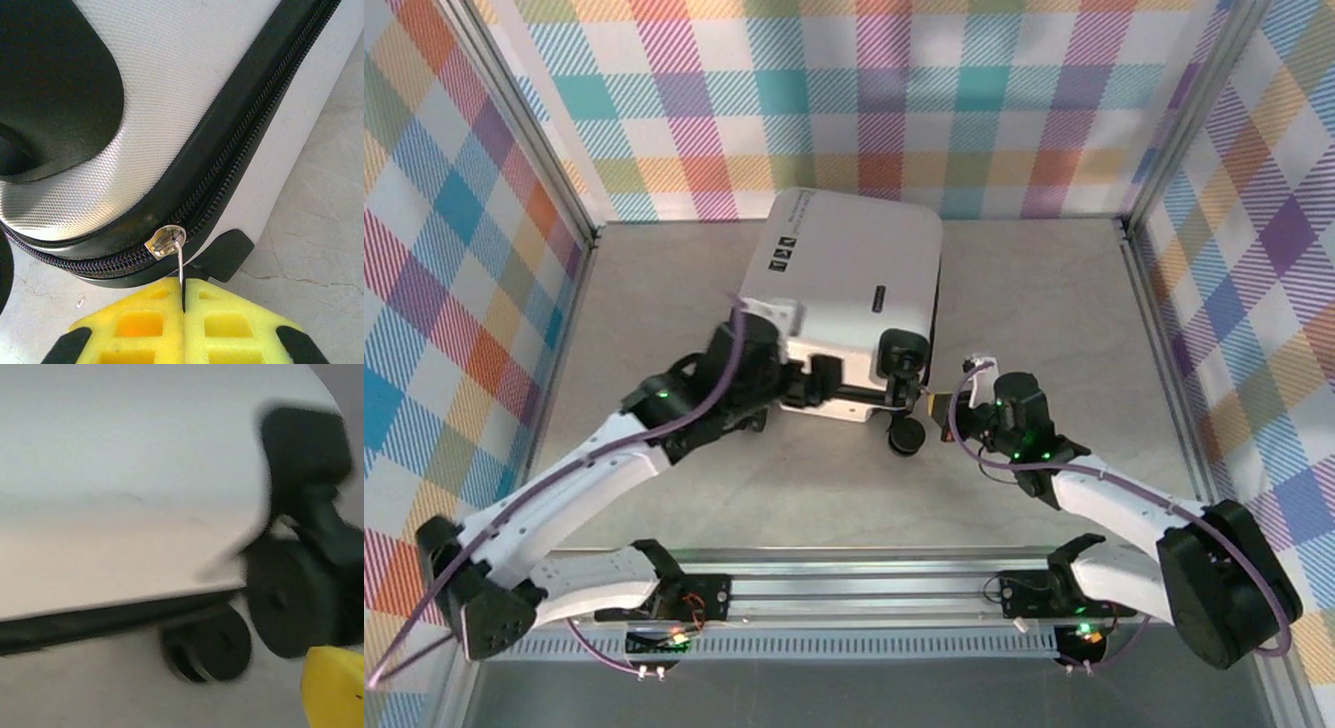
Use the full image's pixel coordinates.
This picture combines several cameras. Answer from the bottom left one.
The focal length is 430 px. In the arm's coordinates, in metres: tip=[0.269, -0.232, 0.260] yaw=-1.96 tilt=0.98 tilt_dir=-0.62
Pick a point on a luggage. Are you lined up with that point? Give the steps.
Luggage: at (19, 442)
Where the gripper would land, going straight down: (13, 715)
Offset right in the picture ≈ -0.028 m
Offset up in the picture ≈ 0.068 m
Picture right, in the arm's axes = (cos(yaw), sin(yaw)) = (cos(-1.96), sin(-1.96)) = (-0.379, -0.925)
Picture up, in the arm's axes = (-sin(yaw), cos(yaw)) = (0.925, -0.379)
Move = offset right · picture right + offset up · picture up = -0.028 · (-0.379, -0.925) + 0.068 · (0.925, -0.379) = (0.074, 0.000) m
New position = tip + move = (0.269, -0.232) + (0.074, 0.000) = (0.343, -0.232) m
Distance to move = √(0.074² + 0.000²) = 0.074 m
Lined up (within 0.02 m)? 0.074 ≥ 0.02, so no
